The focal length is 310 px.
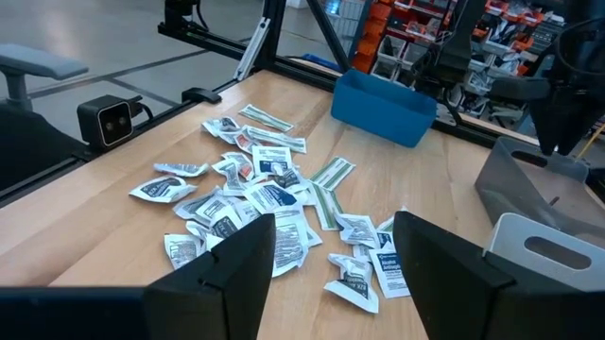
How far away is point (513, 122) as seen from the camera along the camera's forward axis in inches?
125.26

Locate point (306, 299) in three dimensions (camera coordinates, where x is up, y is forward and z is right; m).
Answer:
(-0.111, 0.261, 0.002)

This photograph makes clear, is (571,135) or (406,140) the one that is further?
(406,140)

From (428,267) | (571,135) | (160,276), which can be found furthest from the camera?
(571,135)

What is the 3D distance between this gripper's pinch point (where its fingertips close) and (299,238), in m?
0.201

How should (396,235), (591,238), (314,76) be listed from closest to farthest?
(396,235) < (591,238) < (314,76)

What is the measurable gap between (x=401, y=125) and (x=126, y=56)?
9.367 feet

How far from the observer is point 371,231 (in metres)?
0.341

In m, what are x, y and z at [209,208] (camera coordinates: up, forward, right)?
(-0.038, 0.310, -0.097)

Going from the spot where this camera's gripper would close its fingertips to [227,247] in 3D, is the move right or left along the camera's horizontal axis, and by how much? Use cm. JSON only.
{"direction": "left", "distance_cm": 3.0}

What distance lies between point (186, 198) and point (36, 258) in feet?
0.415

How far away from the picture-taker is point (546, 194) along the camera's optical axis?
490 millimetres

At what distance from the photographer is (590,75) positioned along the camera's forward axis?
33.7 cm

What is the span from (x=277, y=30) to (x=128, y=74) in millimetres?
2196

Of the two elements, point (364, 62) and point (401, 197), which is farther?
point (364, 62)

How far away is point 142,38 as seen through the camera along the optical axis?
306.7 cm

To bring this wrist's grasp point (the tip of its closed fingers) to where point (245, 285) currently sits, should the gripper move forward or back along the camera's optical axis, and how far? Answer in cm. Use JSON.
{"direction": "back", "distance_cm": 3.8}

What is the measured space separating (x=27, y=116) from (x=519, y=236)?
36.18 inches

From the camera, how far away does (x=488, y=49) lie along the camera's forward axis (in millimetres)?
1840

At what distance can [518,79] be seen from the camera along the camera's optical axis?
358mm

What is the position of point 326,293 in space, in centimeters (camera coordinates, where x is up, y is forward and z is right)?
(-10.9, 27.1, 1.9)

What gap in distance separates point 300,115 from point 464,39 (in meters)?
0.344

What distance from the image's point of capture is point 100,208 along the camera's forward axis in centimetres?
28.5

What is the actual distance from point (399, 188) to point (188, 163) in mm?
287

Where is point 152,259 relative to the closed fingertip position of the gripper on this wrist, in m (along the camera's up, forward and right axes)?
(-0.057, 0.147, -0.139)

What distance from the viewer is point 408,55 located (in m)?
2.169

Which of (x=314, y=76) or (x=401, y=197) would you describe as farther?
(x=314, y=76)
